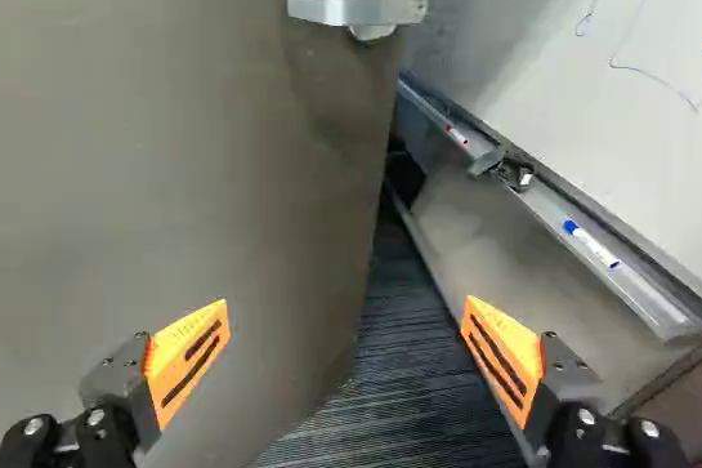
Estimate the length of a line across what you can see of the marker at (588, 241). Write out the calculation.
Real size ≈ 11.5 cm
Edges: (566, 222), (616, 266)
Size in pixels = sqrt((616 - 566)^2 + (266 - 222)^2) = 67 px
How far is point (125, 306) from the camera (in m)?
0.361
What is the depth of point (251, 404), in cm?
67.3
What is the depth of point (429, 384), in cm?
101.9
